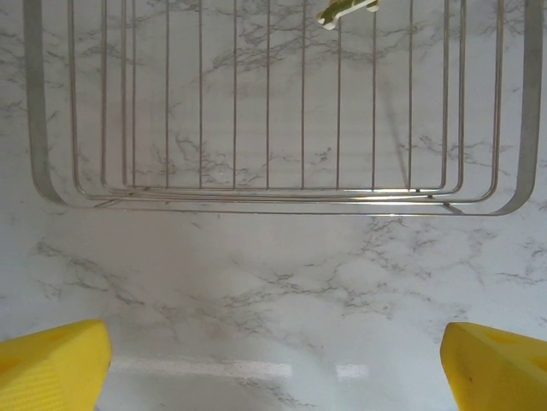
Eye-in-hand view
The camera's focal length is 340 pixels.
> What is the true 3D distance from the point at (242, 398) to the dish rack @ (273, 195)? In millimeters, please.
~199 millimetres.
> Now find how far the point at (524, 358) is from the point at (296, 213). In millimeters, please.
~251 millimetres.
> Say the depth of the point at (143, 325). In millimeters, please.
~331 millimetres.
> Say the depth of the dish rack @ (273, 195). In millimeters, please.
~316 millimetres.
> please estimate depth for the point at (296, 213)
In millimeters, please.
~317 millimetres.
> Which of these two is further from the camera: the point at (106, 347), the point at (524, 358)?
The point at (106, 347).
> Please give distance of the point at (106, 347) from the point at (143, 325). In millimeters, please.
~262 millimetres.
